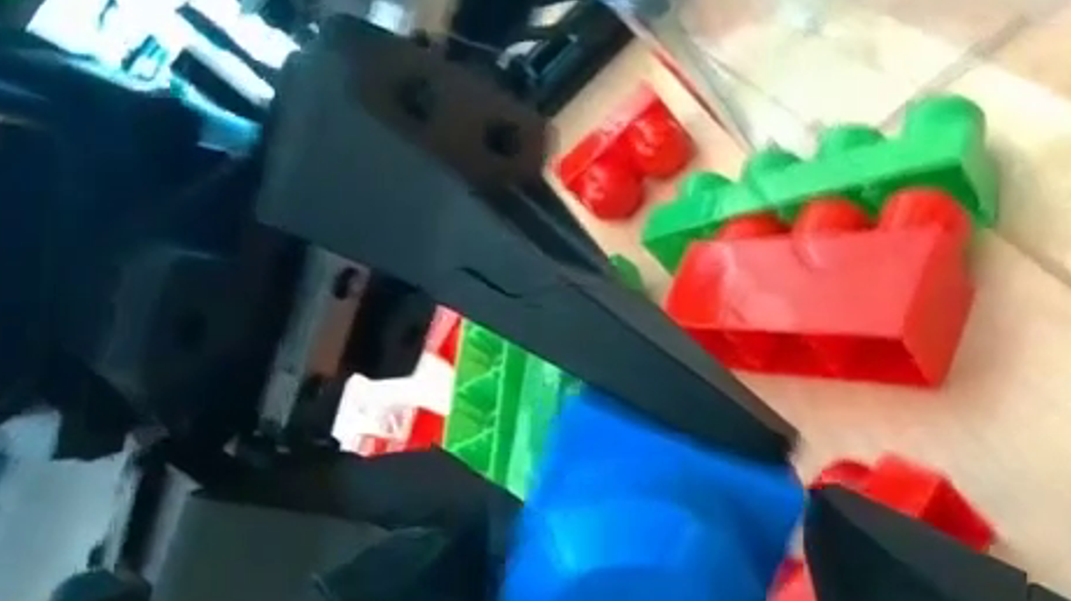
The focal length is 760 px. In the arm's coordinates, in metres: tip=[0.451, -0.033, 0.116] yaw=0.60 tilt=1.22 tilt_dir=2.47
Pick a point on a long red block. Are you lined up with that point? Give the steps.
Long red block: pixel (837, 301)
Where the gripper would land if it went straight down: (655, 526)
Offset right in the picture ≈ 0.017 m
Offset up in the picture ≈ 0.115 m
Picture right, in the arm's axes = (cos(yaw), sin(yaw)) = (cos(0.60), sin(0.60)) = (0.825, 0.565)
Picture up, in the arm's axes = (-sin(yaw), cos(yaw)) = (-0.565, 0.825)
Move = offset right × picture right + offset up × picture up = 0.017 × (0.825, 0.565) + 0.115 × (-0.565, 0.825) = (-0.051, 0.104) m
New position = tip + move = (0.451, -0.033) + (-0.051, 0.104) = (0.400, 0.071) m
Distance to move = √((-0.051)² + 0.104²) = 0.116 m
Lined up (within 0.02 m)? 0.116 ≥ 0.02, so no
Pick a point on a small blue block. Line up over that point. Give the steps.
Small blue block: pixel (660, 518)
Where the gripper would land if it went straight down: (655, 526)
Offset right in the picture ≈ 0.015 m
Offset up in the picture ≈ -0.016 m
Picture right, in the arm's axes = (cos(yaw), sin(yaw)) = (cos(0.60), sin(0.60)) = (0.825, 0.565)
Picture up, in the arm's axes = (-sin(yaw), cos(yaw)) = (-0.565, 0.825)
Move = offset right × picture right + offset up × picture up = 0.015 × (0.825, 0.565) + (-0.016) × (-0.565, 0.825) = (0.021, -0.005) m
New position = tip + move = (0.451, -0.033) + (0.021, -0.005) = (0.472, -0.038) m
Distance to move = √(0.021² + (-0.005)²) = 0.022 m
Already lined up (within 0.02 m)? 0.022 ≥ 0.02, so no
